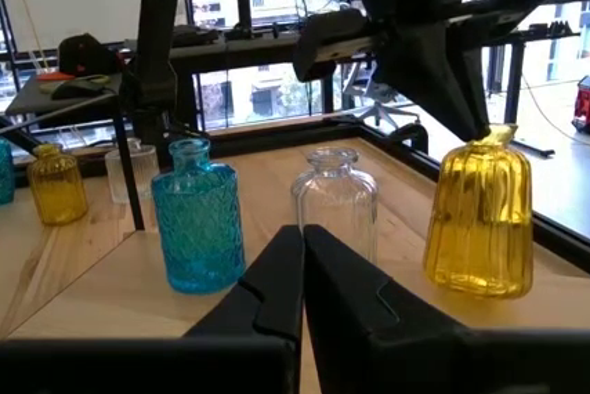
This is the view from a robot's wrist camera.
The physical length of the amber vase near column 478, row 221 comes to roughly 104 millimetres.
